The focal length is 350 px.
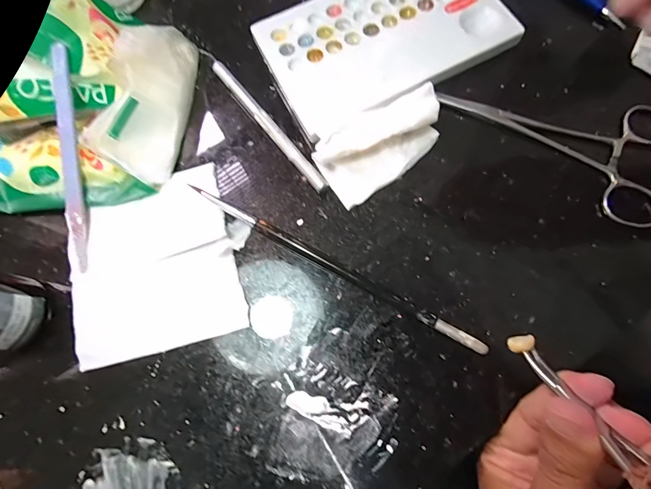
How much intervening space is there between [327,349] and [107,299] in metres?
0.130

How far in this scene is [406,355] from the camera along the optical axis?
0.599 feet

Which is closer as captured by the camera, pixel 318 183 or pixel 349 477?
pixel 349 477

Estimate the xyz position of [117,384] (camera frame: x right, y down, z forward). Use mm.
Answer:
(-111, 75, 185)

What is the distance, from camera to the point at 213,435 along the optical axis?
17.6 centimetres

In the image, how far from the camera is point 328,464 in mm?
170

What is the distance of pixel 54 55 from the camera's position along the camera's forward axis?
0.213m

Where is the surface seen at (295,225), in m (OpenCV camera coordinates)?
(-0.018, -0.011, 0.206)

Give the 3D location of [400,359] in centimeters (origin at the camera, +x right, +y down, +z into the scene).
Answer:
(3.9, 6.0, 18.2)

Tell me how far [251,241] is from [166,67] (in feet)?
0.385

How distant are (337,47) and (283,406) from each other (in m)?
0.219

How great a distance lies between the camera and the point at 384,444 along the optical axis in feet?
0.563

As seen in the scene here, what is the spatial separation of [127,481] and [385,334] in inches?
5.85

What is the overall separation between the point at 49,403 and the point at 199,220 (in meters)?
0.125

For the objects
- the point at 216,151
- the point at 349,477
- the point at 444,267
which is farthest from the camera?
the point at 216,151

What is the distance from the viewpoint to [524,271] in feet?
0.628

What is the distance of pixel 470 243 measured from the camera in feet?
0.649

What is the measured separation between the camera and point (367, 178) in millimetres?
209

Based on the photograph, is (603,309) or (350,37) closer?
(603,309)

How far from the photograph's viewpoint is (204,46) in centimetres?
24.8

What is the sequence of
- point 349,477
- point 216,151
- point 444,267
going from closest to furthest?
point 349,477 < point 444,267 < point 216,151

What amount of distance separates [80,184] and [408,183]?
0.196 metres

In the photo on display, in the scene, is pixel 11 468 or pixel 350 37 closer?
pixel 11 468
